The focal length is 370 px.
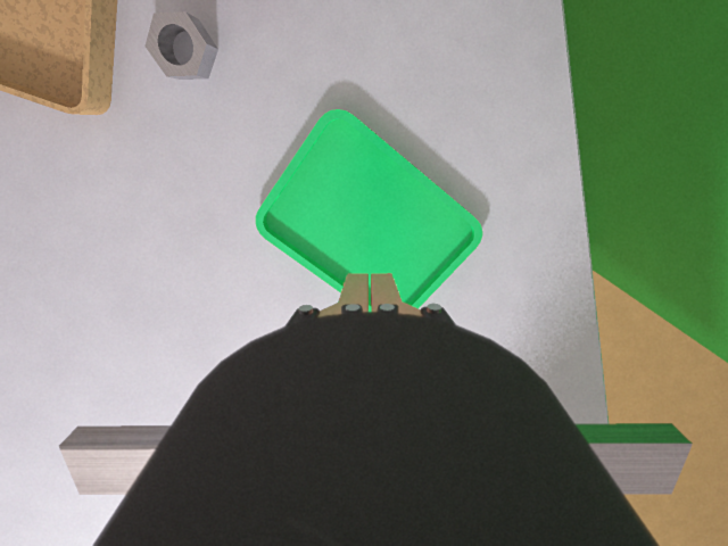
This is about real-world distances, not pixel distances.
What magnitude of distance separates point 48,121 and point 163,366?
0.664 feet

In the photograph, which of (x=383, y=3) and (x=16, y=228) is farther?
(x=16, y=228)

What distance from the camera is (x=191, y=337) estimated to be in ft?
1.02

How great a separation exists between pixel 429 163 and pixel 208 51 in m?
0.15

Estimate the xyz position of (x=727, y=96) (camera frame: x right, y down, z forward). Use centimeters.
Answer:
(49.9, -24.3, 50.6)

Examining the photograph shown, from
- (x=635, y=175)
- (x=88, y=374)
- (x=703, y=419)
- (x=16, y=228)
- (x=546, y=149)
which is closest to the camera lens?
(x=546, y=149)

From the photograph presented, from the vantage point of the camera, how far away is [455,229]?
262 mm

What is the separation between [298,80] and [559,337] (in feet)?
0.89

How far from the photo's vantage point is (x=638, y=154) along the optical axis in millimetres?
720

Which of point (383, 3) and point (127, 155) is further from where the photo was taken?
point (127, 155)

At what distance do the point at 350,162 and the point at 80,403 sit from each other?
33.5cm

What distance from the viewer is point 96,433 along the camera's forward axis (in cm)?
7.3

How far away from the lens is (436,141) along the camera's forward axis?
0.24 meters

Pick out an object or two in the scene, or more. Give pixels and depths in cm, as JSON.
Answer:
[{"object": "nut", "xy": [165, 41], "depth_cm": 22.1}, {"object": "tray", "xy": [365, 213], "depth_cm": 26.1}]

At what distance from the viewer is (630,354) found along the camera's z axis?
1.16m

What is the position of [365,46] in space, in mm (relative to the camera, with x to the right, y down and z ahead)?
(1, -139, 225)

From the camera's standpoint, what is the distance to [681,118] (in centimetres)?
59.3

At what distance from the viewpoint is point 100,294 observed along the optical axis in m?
0.30
